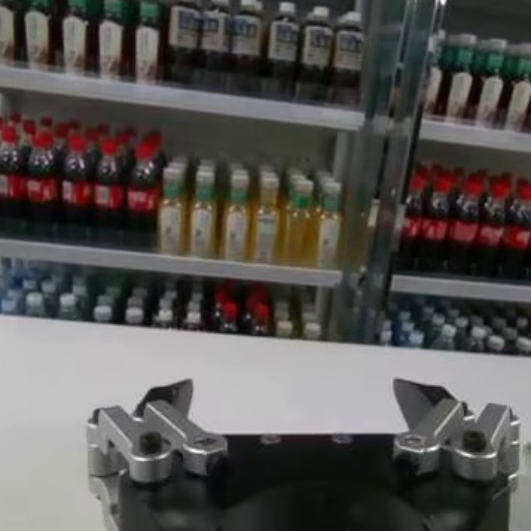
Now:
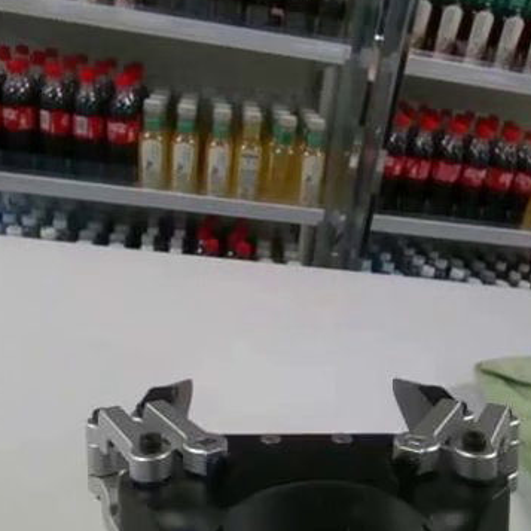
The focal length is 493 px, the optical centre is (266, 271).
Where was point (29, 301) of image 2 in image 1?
[56, 392]
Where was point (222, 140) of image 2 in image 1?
[239, 206]
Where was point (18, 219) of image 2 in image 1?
[38, 285]
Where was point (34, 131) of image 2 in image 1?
[57, 201]
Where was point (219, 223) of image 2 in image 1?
[236, 286]
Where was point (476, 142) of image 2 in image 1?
[492, 200]
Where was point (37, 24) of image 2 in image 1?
[61, 98]
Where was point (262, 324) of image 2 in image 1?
[292, 413]
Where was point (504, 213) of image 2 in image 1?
[524, 270]
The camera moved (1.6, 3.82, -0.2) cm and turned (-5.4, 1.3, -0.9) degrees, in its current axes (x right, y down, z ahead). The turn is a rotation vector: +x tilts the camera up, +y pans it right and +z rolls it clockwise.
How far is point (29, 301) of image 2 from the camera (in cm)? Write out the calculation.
Same point in image 1: (56, 392)
Lens distortion: small
Without the rotation = (56, 392) rotated by (5.4, -1.3, 0.9) degrees = (45, 341)
Shift in y = 341 − 301 = 40 px
Pixels from centre = 341 − 271 = 70 px
Depth = (focal length × move down − pixels from centre × move ahead) ÷ shift = (493 × 3.82 − 70 × (-0.2)) ÷ 40 = (1883.26 − (-14)) ÷ 40 = 1897.26 ÷ 40 = 47.4 cm
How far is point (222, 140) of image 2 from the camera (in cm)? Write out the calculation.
Same point in image 1: (239, 206)
Lens distortion: small
Without the rotation = (239, 206) rotated by (5.4, -1.3, 0.9) degrees = (229, 157)
Shift in y = 157 − 140 = 17 px
Pixels from centre = 157 − 271 = -114 px
Depth = (focal length × move down − pixels from centre × move ahead) ÷ shift = (493 × 3.82 − (-114) × (-0.2)) ÷ 17 = (1883.26 − 22.8) ÷ 17 = 1860.46 ÷ 17 = 109.4 cm
